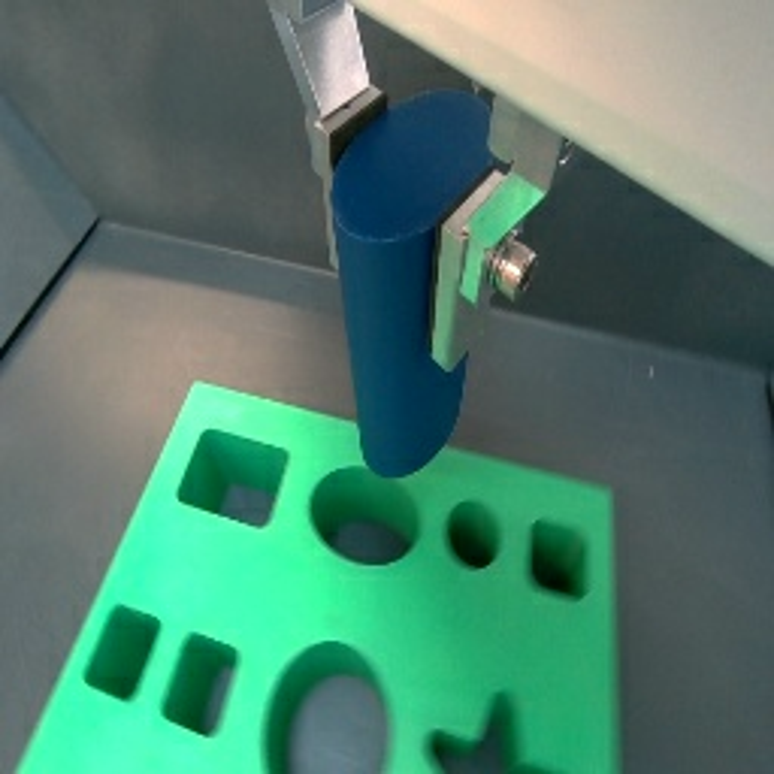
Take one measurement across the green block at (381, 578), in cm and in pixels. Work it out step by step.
Actual size ≈ 23.7 cm
Opposite edges: (107, 578), (612, 578)
Size in the image = 612 − 107 = 505 px
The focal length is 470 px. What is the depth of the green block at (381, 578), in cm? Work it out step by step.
Depth = focal length × actual size / size in the image = 470 × 23.7 / 505 = 22.1 cm
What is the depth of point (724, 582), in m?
0.259
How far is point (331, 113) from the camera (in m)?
0.127
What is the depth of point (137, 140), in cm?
36.0
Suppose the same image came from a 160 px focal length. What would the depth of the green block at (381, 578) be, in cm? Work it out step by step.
Depth = focal length × actual size / size in the image = 160 × 23.7 / 505 = 7.5 cm
